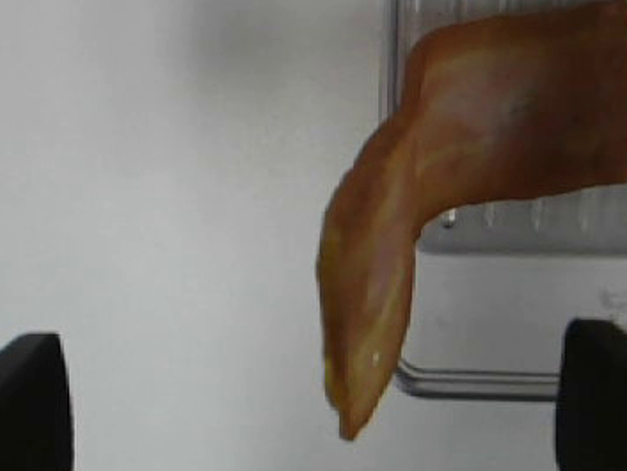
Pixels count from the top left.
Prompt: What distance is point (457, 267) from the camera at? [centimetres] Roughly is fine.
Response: About 22cm.

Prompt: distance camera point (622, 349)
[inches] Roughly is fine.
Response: Around 4in.

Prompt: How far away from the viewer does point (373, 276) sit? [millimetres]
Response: I'd say 137mm.

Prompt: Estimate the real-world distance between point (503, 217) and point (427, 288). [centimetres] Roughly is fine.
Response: It's about 3cm.

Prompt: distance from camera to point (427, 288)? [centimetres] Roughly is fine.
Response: Around 22cm.

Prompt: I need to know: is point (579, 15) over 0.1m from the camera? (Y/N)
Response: Y

